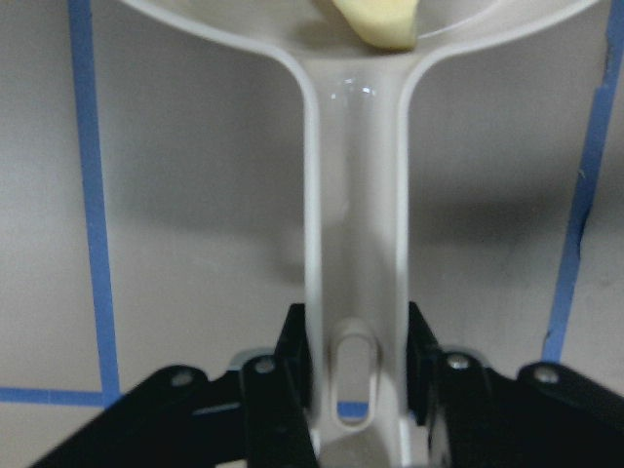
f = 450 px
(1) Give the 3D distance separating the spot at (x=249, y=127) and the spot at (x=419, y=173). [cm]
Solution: It comes to 8.5 cm.
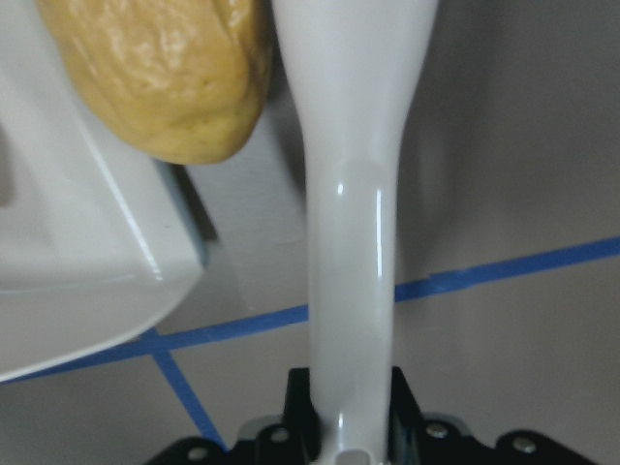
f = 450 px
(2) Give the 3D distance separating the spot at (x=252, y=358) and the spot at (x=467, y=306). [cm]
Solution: It comes to 10.8 cm.
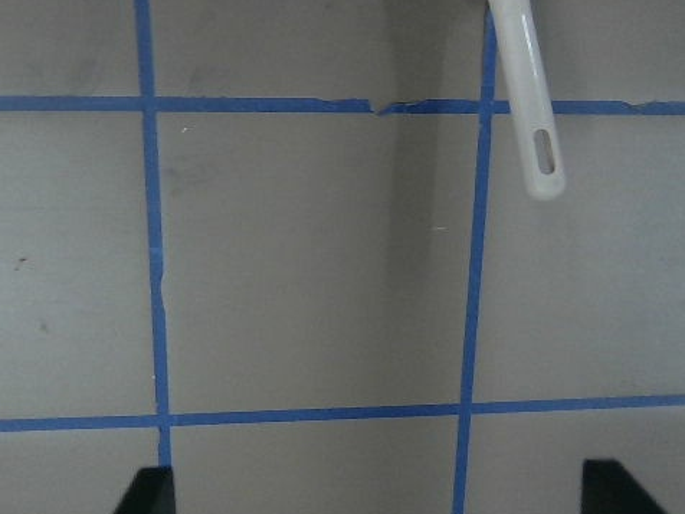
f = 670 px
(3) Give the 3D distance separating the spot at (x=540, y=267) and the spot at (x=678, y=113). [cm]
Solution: It comes to 15.3 cm.
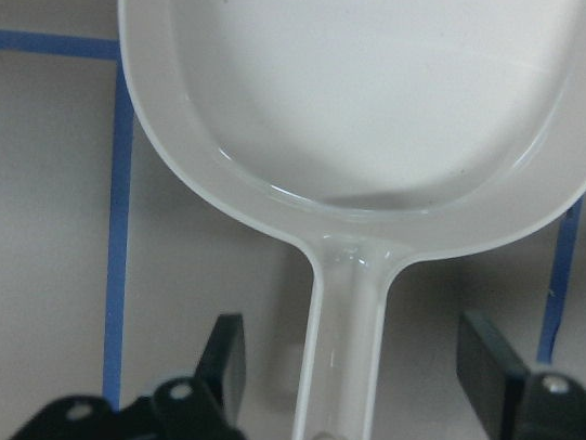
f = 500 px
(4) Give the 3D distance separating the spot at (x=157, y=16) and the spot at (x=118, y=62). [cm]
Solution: It comes to 4.2 cm.
